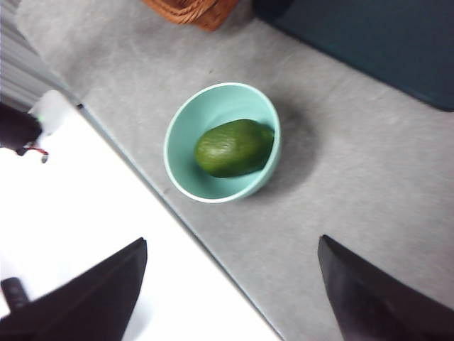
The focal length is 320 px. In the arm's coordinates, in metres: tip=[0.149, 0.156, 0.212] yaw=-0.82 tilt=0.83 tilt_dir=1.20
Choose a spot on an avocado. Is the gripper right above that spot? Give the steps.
Avocado: pixel (234, 147)
Going straight down, the gripper lands at: (323, 271)
Offset right in the image ≈ -0.063 m
Offset up in the image ≈ 0.110 m
Image right, in the arm's axes = (cos(yaw), sin(yaw)) = (cos(-0.82), sin(-0.82)) = (0.682, -0.731)
Image up, in the arm's axes = (-sin(yaw), cos(yaw)) = (0.731, 0.682)
Move = offset right × image right + offset up × image up = -0.063 × (0.682, -0.731) + 0.110 × (0.731, 0.682) = (0.037, 0.121) m
Goal = tip + move = (0.149, 0.156) + (0.037, 0.121) = (0.186, 0.277) m
Length of the move = √(0.037² + 0.121²) = 0.127 m
Lined up (within 0.02 m)? 0.127 ≥ 0.02, so no
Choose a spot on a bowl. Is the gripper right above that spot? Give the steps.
Bowl: pixel (192, 167)
Going straight down, the gripper lands at: (323, 271)
Offset right in the image ≈ -0.123 m
Offset up in the image ≈ 0.106 m
Image right, in the arm's axes = (cos(yaw), sin(yaw)) = (cos(-0.82), sin(-0.82)) = (0.682, -0.731)
Image up, in the arm's axes = (-sin(yaw), cos(yaw)) = (0.731, 0.682)
Move = offset right × image right + offset up × image up = -0.123 × (0.682, -0.731) + 0.106 × (0.731, 0.682) = (-0.006, 0.162) m
Goal = tip + move = (0.149, 0.156) + (-0.006, 0.162) = (0.143, 0.318) m
Length of the move = √((-0.006)² + 0.162²) = 0.162 m
Lined up (within 0.02 m)? 0.162 ≥ 0.02, so no
